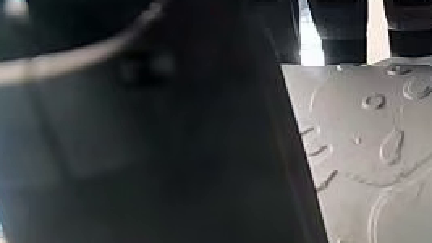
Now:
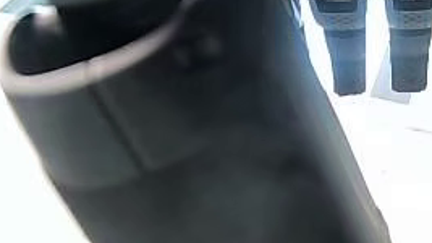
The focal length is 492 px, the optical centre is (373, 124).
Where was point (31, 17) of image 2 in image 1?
on the gripper
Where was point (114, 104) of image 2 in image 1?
on the gripper
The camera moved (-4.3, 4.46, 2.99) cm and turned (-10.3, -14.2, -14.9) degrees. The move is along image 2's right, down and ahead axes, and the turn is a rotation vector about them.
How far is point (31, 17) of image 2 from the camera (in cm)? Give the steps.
Match in image 1: it moves with the camera, so can't triangulate
Depth ~ 5.1 cm
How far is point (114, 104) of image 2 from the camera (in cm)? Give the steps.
Match in image 1: it moves with the camera, so can't triangulate
Depth ~ 4.8 cm
